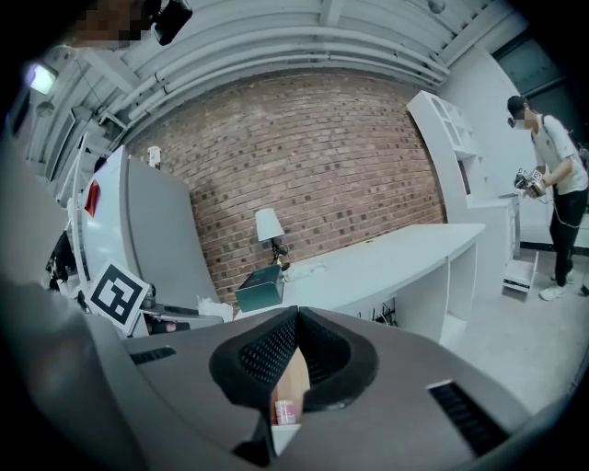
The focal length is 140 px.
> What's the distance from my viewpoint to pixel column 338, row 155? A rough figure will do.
39 in
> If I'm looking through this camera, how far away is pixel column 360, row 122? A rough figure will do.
40 in
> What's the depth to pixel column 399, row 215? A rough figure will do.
41 in
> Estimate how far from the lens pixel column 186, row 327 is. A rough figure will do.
6 in
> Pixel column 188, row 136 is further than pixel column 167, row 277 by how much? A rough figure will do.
16 in
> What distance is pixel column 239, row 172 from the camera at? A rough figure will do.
38 in
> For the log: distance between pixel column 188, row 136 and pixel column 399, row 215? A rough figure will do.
80 in
